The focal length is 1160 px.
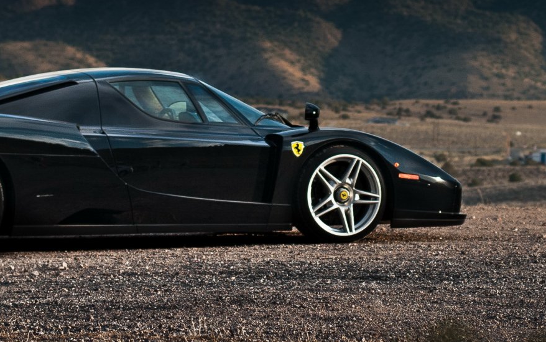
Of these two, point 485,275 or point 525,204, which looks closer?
point 485,275

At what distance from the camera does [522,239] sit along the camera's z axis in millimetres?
9898

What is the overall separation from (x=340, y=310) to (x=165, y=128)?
3.40 m

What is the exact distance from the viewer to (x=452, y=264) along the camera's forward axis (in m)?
8.01

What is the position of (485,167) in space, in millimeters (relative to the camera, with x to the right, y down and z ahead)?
(7612, -144, 42051)

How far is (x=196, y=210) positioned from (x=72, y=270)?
1.54 m

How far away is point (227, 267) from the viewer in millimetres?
7880

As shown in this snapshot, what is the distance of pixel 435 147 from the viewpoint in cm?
5577

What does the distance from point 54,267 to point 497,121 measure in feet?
240

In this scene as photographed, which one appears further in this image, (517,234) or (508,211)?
(508,211)

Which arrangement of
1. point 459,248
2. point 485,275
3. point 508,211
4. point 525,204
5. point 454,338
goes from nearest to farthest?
point 454,338
point 485,275
point 459,248
point 508,211
point 525,204

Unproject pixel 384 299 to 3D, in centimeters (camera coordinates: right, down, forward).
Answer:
(62, 71, 652)

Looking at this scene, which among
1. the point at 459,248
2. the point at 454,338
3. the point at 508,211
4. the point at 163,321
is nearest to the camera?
the point at 454,338

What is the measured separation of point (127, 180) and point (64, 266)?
1067 millimetres

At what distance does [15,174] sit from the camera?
28.2ft

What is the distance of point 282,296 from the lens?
669cm

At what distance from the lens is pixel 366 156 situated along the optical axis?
9757 millimetres

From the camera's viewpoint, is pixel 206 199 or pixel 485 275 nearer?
pixel 485 275

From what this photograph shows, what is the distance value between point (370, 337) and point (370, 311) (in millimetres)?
703

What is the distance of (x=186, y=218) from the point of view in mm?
9218

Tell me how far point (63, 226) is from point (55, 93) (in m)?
1.05

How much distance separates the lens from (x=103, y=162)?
8845 mm

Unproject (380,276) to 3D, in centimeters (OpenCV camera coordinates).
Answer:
(68, 67, 745)
